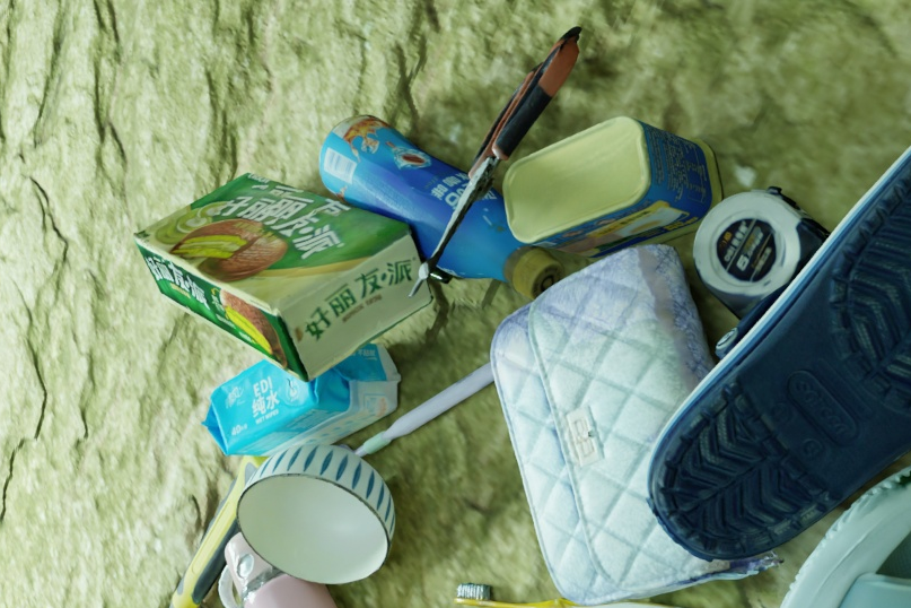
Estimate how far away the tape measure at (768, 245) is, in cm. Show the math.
Endpoints: (791, 199), (711, 292)
Actual span ≈ 6.9 cm
Span in the image = √((791 − 711)² + (292 − 199)²) = 123 px
Focal length ≈ 1040 px
Distance from the camera = focal length × actual span / span in the image = 1040 × 6.9 / 123 = 58.3 cm
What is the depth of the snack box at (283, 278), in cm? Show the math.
Endpoints: (216, 325), (404, 222)
Actual span ≈ 15.7 cm
Span in the image = √((404 − 216)² + (325 − 222)²) = 214 px
Distance from the camera = focal length × actual span / span in the image = 1040 × 15.7 / 214 = 76.3 cm
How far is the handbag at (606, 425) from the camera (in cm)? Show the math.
Endpoints: (571, 274), (672, 591)
Actual span ≈ 19.7 cm
Span in the image = √((672 − 571)² + (591 − 274)²) = 333 px
Distance from the camera = focal length × actual span / span in the image = 1040 × 19.7 / 333 = 61.5 cm
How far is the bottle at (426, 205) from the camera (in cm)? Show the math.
Endpoints: (333, 128), (542, 292)
Actual span ≈ 18.1 cm
Span in the image = √((542 − 333)² + (292 − 128)²) = 266 px
Distance from the camera = focal length × actual span / span in the image = 1040 × 18.1 / 266 = 70.8 cm
